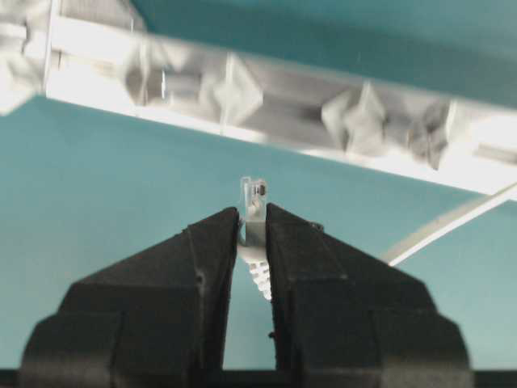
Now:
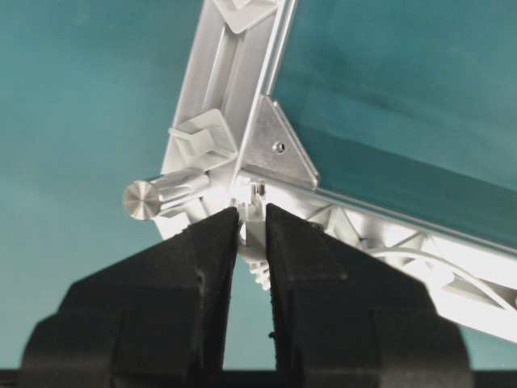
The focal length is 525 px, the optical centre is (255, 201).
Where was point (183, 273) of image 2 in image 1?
on the gripper
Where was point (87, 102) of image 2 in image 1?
out of view
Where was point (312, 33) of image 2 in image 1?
out of view
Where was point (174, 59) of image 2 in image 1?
out of view
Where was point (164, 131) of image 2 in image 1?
out of view
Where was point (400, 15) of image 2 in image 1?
out of view
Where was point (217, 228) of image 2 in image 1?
on the gripper
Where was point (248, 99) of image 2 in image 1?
out of view
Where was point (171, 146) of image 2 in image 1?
out of view
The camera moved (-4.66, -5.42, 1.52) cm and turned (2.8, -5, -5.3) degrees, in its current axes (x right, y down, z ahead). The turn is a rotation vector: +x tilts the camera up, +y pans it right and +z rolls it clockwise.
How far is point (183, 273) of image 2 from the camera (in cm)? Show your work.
Match in image 1: it moves with the camera, so can't triangulate
Depth by eye: about 9.2 cm
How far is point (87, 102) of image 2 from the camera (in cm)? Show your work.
Match in image 1: out of view, so can't triangulate
Depth by eye: about 24.1 cm
